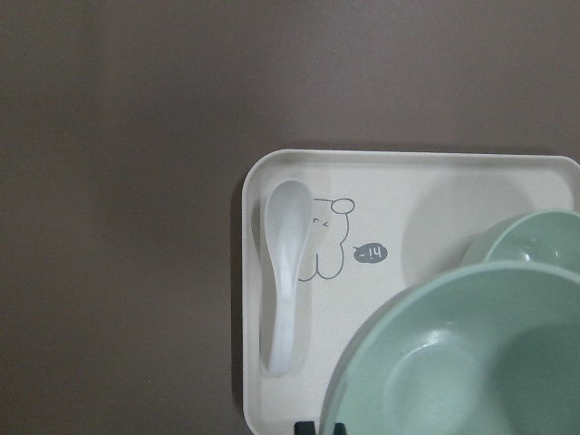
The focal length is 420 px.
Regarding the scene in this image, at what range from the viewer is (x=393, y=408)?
194 millimetres

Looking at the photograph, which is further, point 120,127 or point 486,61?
point 486,61

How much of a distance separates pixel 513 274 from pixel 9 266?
0.962 ft

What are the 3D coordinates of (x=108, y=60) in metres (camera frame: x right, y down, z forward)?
(-0.121, -0.107, 0.281)

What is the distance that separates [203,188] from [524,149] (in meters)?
0.28

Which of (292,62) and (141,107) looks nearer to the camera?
(141,107)

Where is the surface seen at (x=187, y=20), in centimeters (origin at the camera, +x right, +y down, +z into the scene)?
(-7.1, -13.8, 29.1)

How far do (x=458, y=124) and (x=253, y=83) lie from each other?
0.17 m

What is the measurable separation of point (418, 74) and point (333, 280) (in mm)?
177

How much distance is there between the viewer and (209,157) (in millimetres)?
300

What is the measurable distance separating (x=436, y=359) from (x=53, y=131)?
0.27 meters

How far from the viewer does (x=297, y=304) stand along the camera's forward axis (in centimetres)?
32.1

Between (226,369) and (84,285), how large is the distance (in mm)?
116

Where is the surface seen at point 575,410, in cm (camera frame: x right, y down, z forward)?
(12.7, 8.5, 18.7)

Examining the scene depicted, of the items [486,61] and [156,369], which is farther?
[486,61]

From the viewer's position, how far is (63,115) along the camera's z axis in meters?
0.28

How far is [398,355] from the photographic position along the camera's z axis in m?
0.19

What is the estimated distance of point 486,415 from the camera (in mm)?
198

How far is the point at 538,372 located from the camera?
7.62 inches

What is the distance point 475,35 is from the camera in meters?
0.35

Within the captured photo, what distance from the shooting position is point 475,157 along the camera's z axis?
34.7 centimetres
